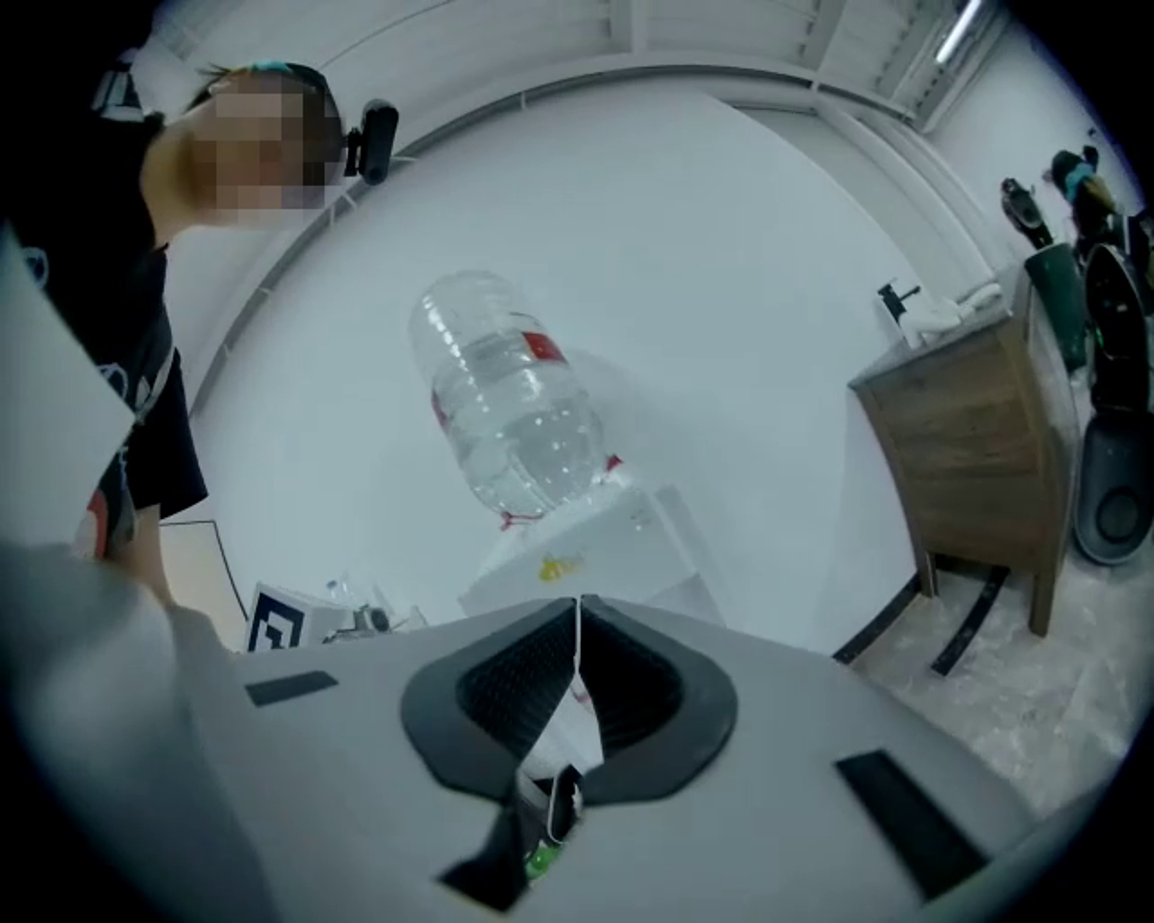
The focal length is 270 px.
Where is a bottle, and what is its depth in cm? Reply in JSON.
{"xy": [518, 420], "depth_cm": 34.7}
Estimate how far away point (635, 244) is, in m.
0.640
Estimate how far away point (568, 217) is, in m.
0.677
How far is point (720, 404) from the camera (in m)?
0.581
